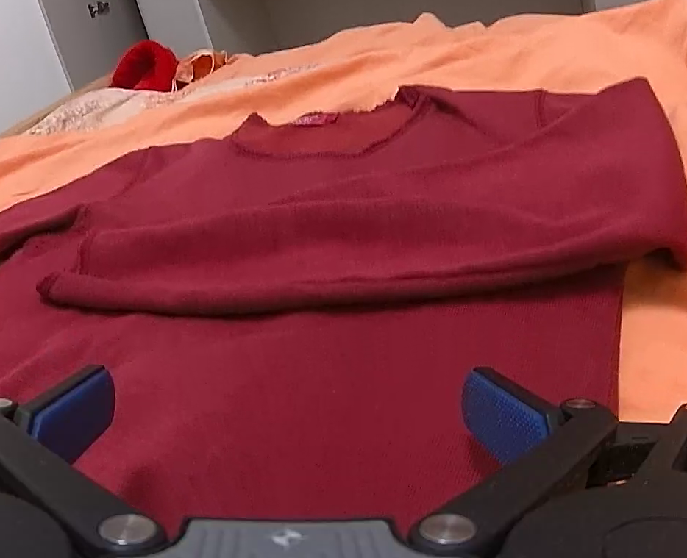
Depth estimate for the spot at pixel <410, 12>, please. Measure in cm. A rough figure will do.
208 cm

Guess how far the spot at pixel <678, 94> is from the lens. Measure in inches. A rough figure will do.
14 in

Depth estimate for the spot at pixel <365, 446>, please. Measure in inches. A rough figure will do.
7 in

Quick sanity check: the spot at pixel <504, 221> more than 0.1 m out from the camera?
yep

